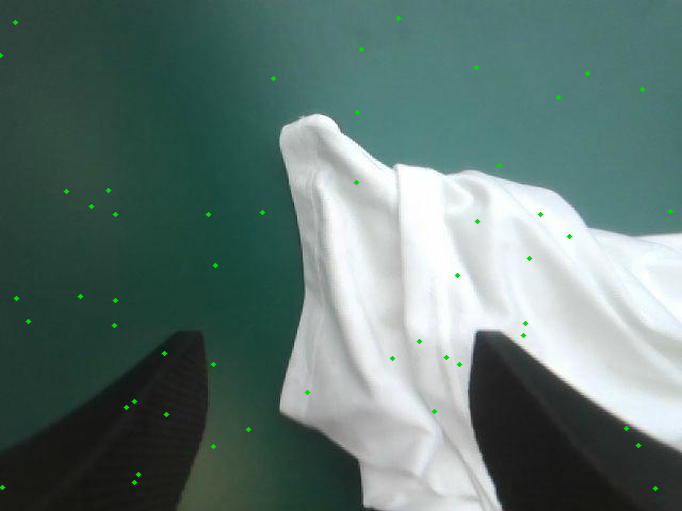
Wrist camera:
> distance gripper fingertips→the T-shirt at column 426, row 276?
7 in
